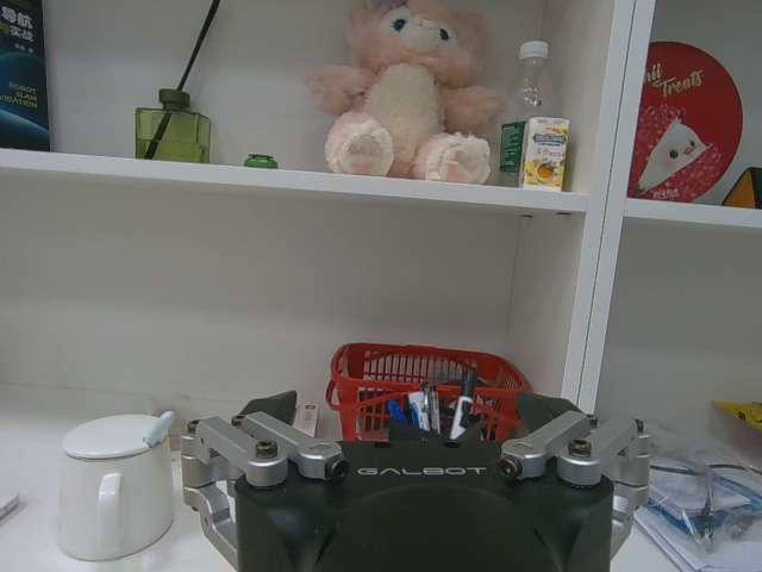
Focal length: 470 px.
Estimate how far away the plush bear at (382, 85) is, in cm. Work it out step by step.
Physical size: about 23.7 cm
Edge pixels: (309, 80), (499, 95)
Size in the image = sqrt((499 - 309)^2 + (95 - 80)^2) = 191 px
Depth = focal length * physical size / size in the image = 470 * 23.7 / 191 = 58.3 cm
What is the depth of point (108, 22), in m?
0.663
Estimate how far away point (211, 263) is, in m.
0.714
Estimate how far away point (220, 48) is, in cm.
67.0
